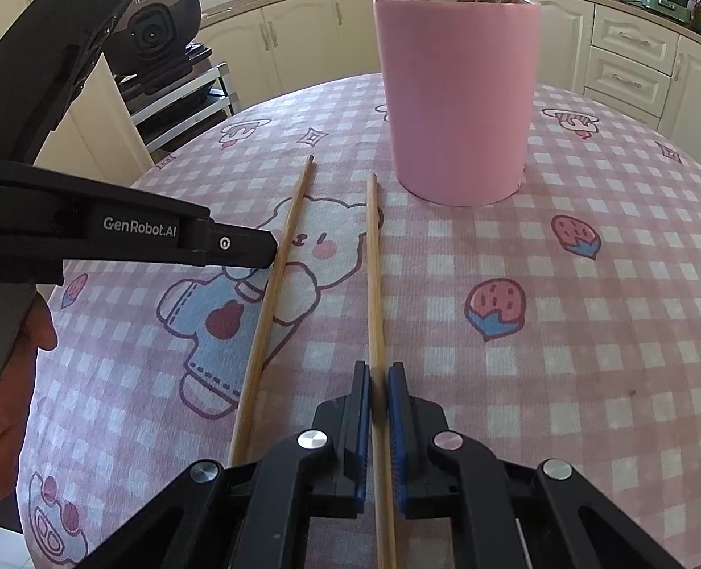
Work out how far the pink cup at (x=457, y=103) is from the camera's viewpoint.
Roughly 132 mm.
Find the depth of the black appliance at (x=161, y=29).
Roughly 541 mm.
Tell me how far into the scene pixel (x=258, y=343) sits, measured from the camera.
Roughly 141 mm.
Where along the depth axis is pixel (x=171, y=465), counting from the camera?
Roughly 115 mm.
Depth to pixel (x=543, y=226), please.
Roughly 158 mm.
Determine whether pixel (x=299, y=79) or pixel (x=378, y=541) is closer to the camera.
Pixel (x=378, y=541).
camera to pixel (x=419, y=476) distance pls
Roughly 69 mm.
